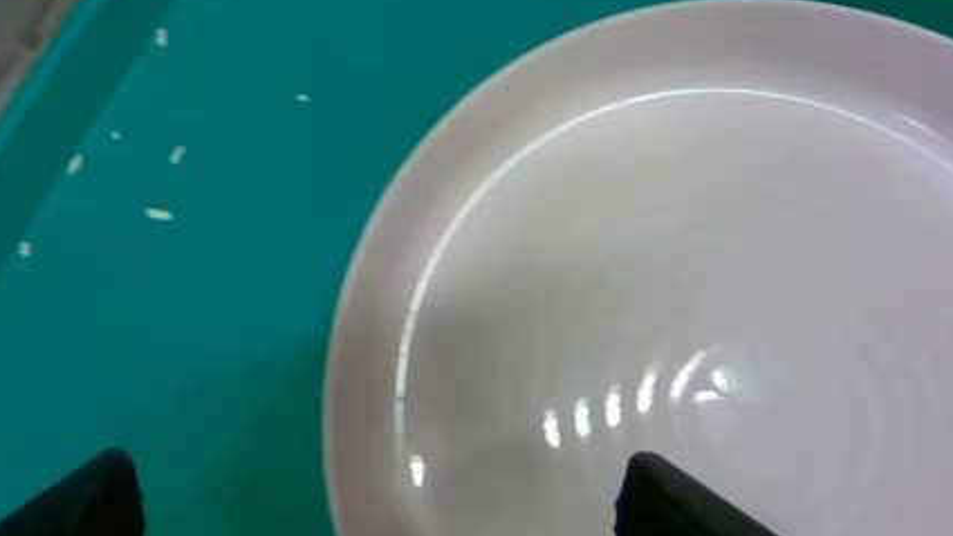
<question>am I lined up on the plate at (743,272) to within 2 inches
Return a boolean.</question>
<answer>false</answer>
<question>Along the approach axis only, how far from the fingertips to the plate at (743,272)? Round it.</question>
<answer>8 centimetres</answer>
